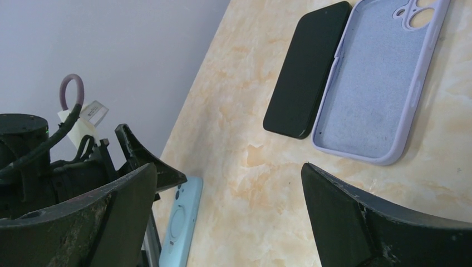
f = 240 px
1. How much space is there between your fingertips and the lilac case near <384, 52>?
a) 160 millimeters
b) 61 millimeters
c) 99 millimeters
a) 160 millimeters
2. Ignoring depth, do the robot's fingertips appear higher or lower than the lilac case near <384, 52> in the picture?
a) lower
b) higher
a) lower
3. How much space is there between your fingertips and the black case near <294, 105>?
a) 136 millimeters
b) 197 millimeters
a) 136 millimeters
